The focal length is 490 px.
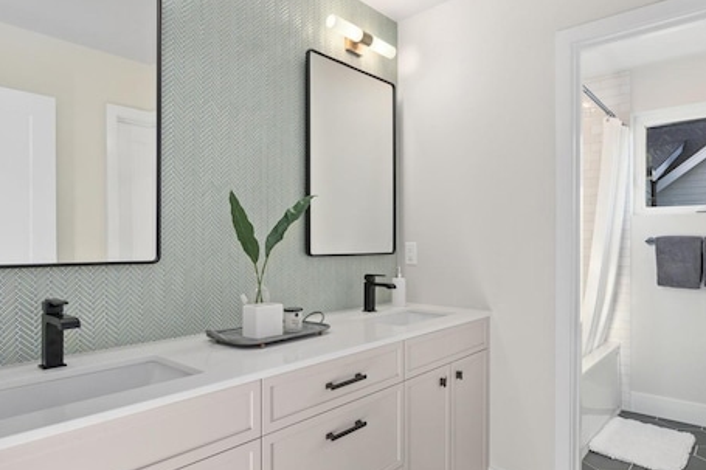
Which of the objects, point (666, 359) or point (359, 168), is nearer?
point (359, 168)

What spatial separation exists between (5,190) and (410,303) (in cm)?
184

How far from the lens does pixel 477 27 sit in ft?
8.00

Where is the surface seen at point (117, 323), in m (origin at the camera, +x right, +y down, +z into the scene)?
(-0.76, 0.29, 1.62)

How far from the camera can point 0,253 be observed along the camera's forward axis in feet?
4.60

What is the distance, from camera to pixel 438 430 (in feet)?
6.44

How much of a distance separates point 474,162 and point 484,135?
135mm

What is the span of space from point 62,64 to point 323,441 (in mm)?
1367

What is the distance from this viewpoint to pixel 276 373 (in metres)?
1.35

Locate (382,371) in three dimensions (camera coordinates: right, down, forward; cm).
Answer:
(11, 48, 170)

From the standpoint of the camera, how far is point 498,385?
2300 mm

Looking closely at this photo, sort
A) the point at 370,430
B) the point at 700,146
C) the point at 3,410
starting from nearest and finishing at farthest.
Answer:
1. the point at 3,410
2. the point at 370,430
3. the point at 700,146

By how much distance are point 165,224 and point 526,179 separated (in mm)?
1551

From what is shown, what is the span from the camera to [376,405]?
1671 millimetres

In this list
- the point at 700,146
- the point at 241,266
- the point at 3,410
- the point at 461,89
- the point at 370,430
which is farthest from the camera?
the point at 700,146

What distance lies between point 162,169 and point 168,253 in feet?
0.95

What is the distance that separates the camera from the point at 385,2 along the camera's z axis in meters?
2.58

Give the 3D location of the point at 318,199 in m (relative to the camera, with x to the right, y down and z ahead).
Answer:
(-0.15, -0.16, 2.31)

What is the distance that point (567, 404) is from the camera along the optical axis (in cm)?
206

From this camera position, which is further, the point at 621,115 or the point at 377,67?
the point at 621,115

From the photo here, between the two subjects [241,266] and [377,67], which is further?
[377,67]

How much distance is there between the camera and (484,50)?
2.40m

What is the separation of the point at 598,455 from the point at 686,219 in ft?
5.51
